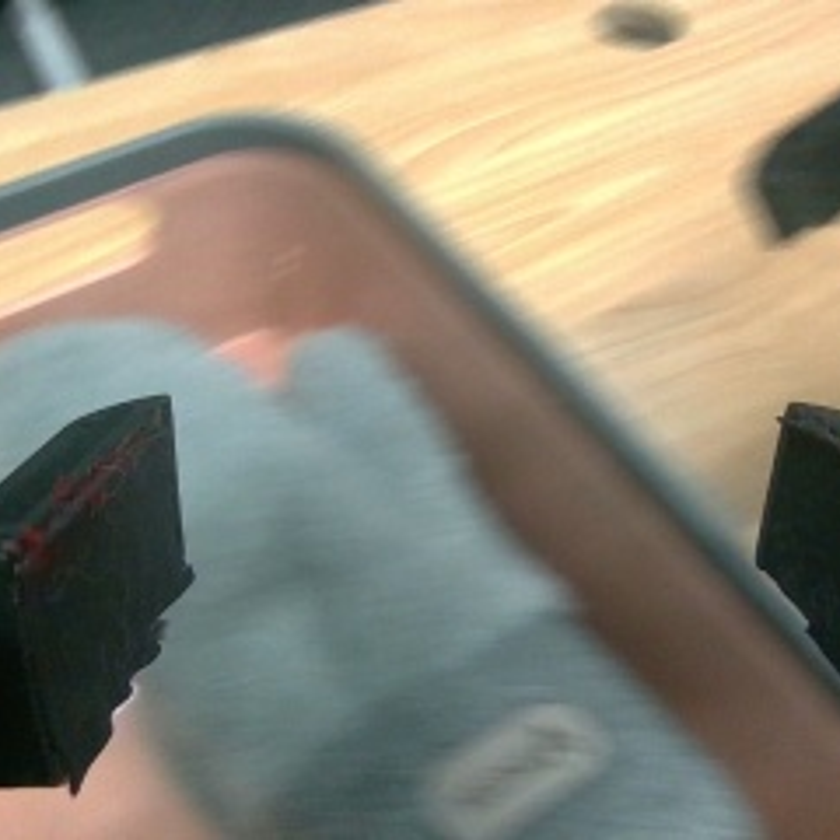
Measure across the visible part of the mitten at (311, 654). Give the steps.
Real size ~ 9.6 cm
Endpoints: (182, 782), (473, 495)
Apparent size = sqrt((473 - 182)**2 + (782 - 495)**2) = 409 px
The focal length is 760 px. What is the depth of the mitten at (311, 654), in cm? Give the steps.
Distance from the camera = focal length * real size / apparent size = 760 * 9.6 / 409 = 17.8 cm
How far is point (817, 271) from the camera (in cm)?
33.0
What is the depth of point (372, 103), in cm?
38.6
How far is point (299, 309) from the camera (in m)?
0.28
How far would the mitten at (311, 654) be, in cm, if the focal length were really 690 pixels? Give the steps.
Distance from the camera = focal length * real size / apparent size = 690 * 9.6 / 409 = 16.2 cm
